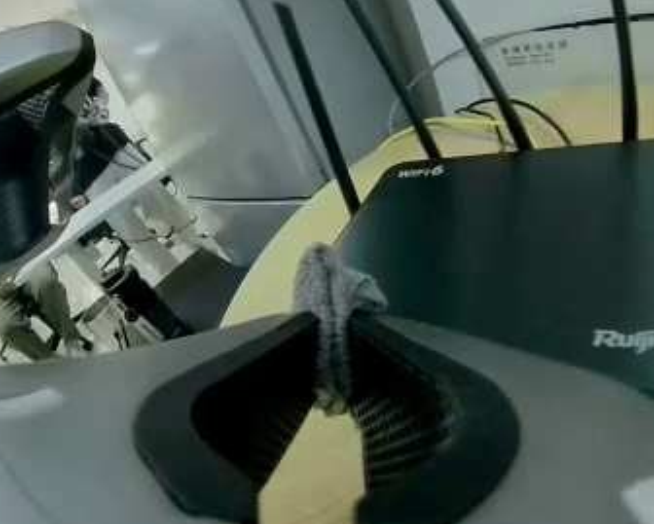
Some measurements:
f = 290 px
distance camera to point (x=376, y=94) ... 507 millimeters
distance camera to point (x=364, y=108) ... 480 millimeters
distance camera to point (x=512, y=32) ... 275 millimeters
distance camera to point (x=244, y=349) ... 84 millimeters
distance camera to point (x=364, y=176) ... 330 millimeters
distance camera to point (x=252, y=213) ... 530 millimeters
